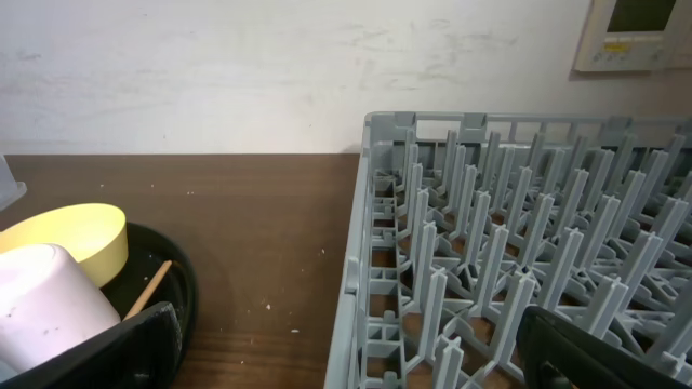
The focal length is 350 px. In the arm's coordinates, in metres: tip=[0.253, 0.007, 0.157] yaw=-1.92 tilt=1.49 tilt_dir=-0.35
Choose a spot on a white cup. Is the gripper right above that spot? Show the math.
White cup: at (49, 308)
Where the gripper would land: below the image
Gap right in the image ≈ -0.204 m
Gap up in the image ≈ 0.101 m
Image right, in the arm's axes = (cos(yaw), sin(yaw)) = (cos(-1.92), sin(-1.92)) = (-0.342, -0.940)
Image up, in the arm's axes = (-sin(yaw), cos(yaw)) = (0.940, -0.342)
Move = gap right * image right + gap up * image up = -0.204 * (-0.342, -0.940) + 0.101 * (0.940, -0.342) = (0.165, 0.157) m
New position = tip + move = (0.253, 0.007) + (0.165, 0.157) = (0.418, 0.164) m
Distance to move = sqrt(0.165^2 + 0.157^2) = 0.228 m
Lined up (within 0.02 m)? 0.228 >= 0.02, so no
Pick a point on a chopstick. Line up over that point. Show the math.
Chopstick: at (148, 290)
Where the gripper would land: below the image
Gap right in the image ≈ -0.190 m
Gap up in the image ≈ 0.178 m
Image right, in the arm's axes = (cos(yaw), sin(yaw)) = (cos(-1.92), sin(-1.92)) = (-0.342, -0.940)
Image up, in the arm's axes = (-sin(yaw), cos(yaw)) = (0.940, -0.342)
Move = gap right * image right + gap up * image up = -0.190 * (-0.342, -0.940) + 0.178 * (0.940, -0.342) = (0.232, 0.118) m
New position = tip + move = (0.253, 0.007) + (0.232, 0.118) = (0.485, 0.125) m
Distance to move = sqrt(0.232^2 + 0.118^2) = 0.260 m
Already lined up (within 0.02 m)? 0.260 >= 0.02, so no
